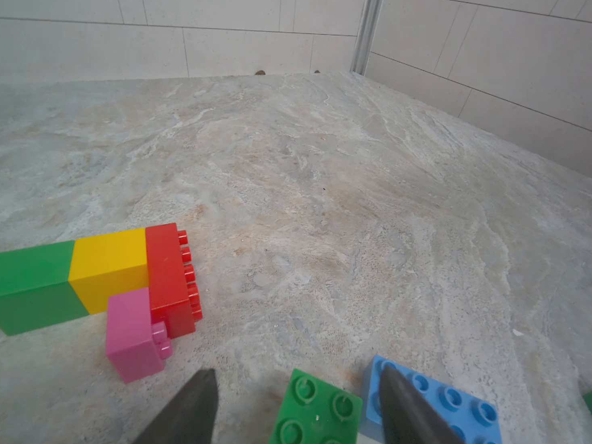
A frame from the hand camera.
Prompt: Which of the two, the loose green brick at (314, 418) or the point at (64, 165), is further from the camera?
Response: point at (64, 165)

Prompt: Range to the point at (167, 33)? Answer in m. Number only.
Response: 0.49

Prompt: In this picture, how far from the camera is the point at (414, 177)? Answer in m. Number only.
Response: 0.33

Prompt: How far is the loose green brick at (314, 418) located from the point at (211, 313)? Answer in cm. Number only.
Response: 9

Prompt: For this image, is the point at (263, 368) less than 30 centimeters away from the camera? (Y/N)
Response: Y.

